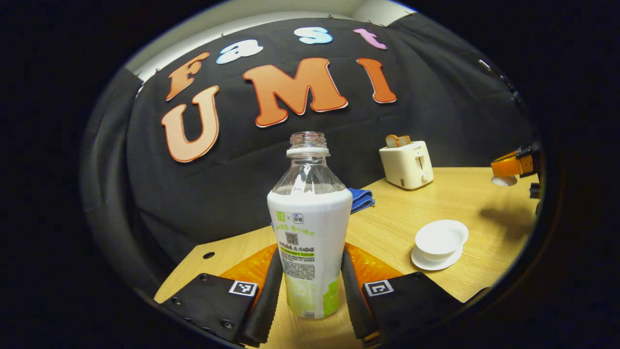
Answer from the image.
**Locate the bottle and estimate the distance from the camera (inches).**
310,228, 3.3in

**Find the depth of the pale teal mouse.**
I'd need a view that shows the pale teal mouse, and this one doesn't.

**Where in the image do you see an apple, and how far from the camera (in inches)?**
I can't see the apple here.

**is the surface at 406,100 behind the surface at 316,217 depth-wise**
Yes.

